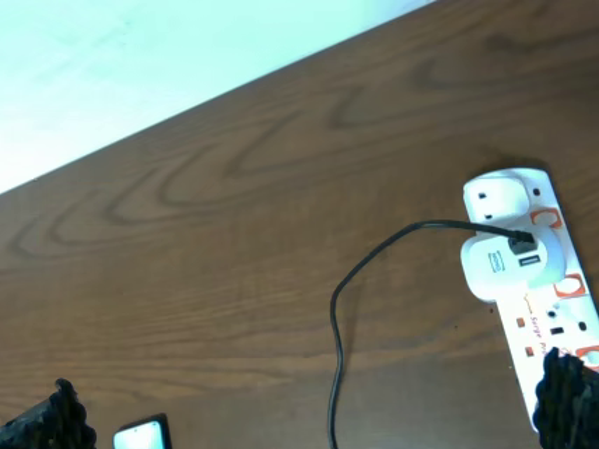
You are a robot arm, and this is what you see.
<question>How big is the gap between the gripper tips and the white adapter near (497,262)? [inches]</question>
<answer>10.9 in.</answer>
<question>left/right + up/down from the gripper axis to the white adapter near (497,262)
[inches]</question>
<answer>Right by 5.7 in; down by 2.9 in.</answer>
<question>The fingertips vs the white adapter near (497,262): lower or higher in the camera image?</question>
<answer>Lower.</answer>
